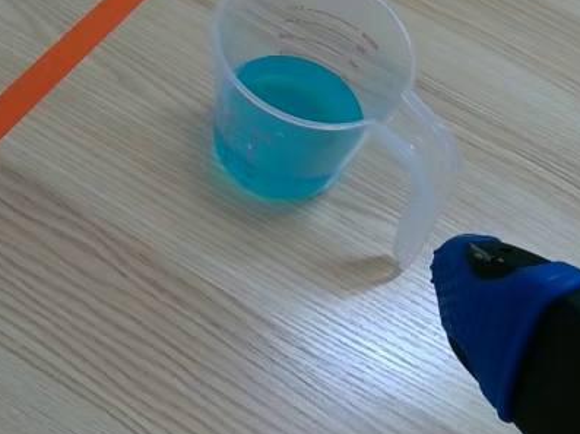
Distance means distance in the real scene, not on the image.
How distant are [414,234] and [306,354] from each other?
0.257 feet

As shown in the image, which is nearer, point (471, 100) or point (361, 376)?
point (361, 376)

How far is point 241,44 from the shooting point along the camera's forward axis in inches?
11.77

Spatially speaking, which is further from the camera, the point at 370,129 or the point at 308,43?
the point at 308,43

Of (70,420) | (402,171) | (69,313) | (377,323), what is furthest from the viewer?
(402,171)

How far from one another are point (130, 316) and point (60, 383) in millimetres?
44

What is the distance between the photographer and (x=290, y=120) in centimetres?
23.9

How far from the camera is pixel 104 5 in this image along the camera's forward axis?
0.357 metres

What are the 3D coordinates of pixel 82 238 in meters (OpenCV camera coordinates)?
(-0.105, 0.011, 0.285)

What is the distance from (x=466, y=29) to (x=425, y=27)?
0.030 meters

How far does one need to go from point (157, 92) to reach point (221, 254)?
10.9 centimetres

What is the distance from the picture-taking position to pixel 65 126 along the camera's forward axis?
312 mm

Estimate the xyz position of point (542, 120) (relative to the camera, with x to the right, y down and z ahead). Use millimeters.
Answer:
(164, -62, 382)

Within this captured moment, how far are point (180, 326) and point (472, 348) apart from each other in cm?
19.4

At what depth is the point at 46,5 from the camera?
0.348 meters

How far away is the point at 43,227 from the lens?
28.4cm

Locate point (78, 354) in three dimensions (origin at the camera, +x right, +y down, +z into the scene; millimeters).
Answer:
(-99, 64, 259)

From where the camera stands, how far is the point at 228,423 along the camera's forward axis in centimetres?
25.9

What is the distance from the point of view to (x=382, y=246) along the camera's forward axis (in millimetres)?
317

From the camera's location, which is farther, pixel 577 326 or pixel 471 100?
pixel 471 100

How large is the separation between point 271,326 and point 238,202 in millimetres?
71

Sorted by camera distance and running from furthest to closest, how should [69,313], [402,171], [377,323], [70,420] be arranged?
[402,171]
[377,323]
[69,313]
[70,420]

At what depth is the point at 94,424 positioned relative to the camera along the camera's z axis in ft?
0.810
